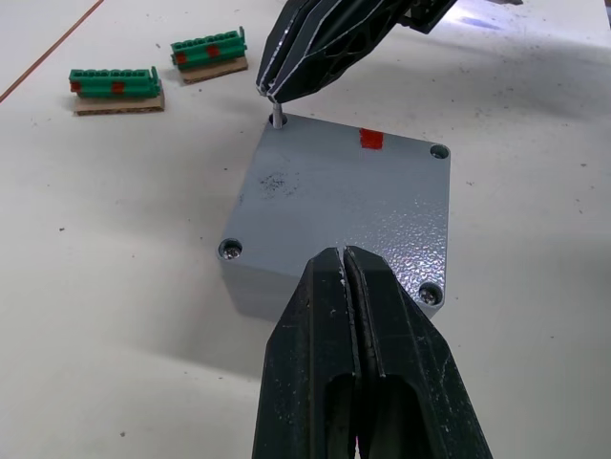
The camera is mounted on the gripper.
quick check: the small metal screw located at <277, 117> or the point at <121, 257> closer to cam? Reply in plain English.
The small metal screw located at <277, 117> is in front.
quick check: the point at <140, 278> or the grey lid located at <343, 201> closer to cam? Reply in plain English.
The grey lid located at <343, 201> is in front.
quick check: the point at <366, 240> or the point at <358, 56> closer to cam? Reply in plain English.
The point at <366, 240> is in front.
